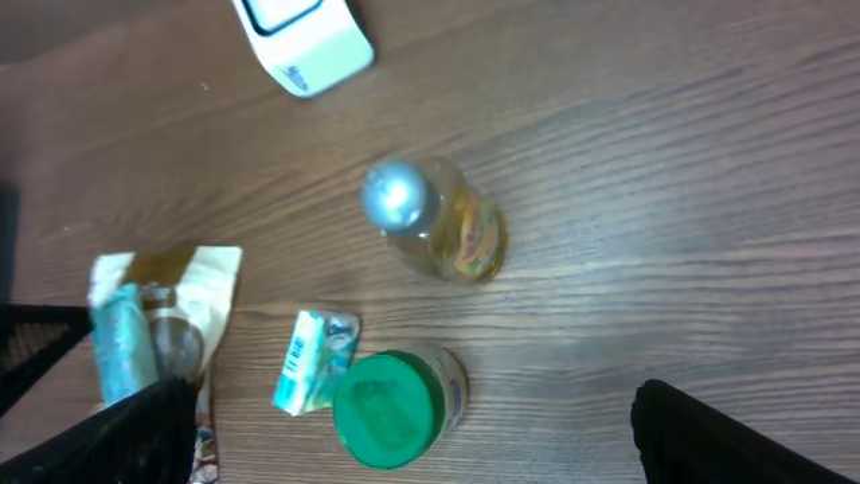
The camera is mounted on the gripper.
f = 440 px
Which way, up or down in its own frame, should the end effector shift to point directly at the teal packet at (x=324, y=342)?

In gripper coordinates, the vertical direction toward the teal packet at (x=324, y=342) is down.

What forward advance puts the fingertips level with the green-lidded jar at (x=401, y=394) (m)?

About 0.122 m along the axis.

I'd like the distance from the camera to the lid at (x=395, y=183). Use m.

The camera is 0.184 m from the lid at (x=395, y=183).

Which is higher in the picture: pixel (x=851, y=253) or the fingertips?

Pixel (x=851, y=253) is higher in the picture.

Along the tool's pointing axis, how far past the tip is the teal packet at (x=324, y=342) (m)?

It's 0.186 m.

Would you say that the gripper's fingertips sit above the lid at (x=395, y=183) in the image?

No.

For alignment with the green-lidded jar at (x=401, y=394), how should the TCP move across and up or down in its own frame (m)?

In the tool frame, pointing the fingers straight at the green-lidded jar at (x=401, y=394) calls for a shift of 0.016 m left and 0.117 m down.

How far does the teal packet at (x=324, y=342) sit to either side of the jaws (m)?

Approximately 0.076 m left.

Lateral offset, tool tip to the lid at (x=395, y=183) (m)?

Roughly 0.014 m left.

